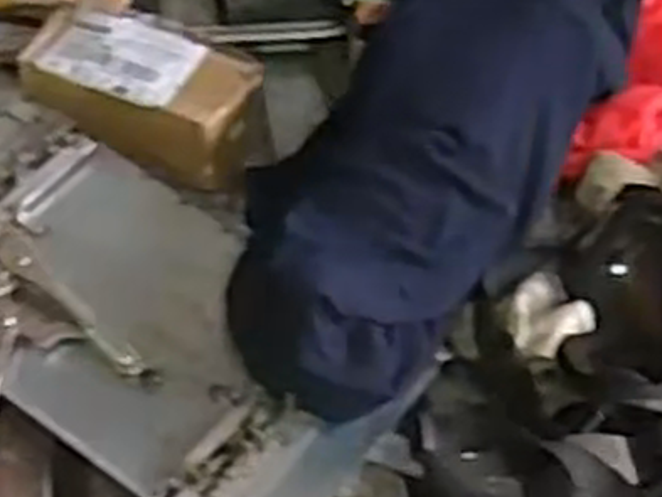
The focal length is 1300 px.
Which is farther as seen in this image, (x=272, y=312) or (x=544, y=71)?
(x=544, y=71)

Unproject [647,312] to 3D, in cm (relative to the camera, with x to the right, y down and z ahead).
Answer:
(22.2, 4.5, 90.7)

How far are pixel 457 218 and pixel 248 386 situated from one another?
7.23 inches

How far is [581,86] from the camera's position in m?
0.946

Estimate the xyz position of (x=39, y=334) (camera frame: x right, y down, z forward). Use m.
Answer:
(-0.193, 0.057, 0.861)

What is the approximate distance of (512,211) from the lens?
3.002 ft

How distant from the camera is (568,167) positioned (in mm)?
1012

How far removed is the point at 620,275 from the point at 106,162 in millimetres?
382

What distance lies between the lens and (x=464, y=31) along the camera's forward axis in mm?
941

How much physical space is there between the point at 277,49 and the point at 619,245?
0.333 metres

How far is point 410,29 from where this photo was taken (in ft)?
3.148

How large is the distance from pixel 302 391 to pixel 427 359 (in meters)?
0.101

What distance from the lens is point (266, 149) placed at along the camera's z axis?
105.8 cm

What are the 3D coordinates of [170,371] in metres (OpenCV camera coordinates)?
(-0.106, 0.082, 0.859)

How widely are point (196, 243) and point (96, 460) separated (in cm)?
17.7

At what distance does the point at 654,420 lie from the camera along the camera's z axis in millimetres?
816

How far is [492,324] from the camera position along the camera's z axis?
0.887 meters

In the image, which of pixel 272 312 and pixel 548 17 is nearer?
pixel 272 312

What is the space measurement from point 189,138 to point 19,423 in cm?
24.2

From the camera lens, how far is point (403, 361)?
853 millimetres
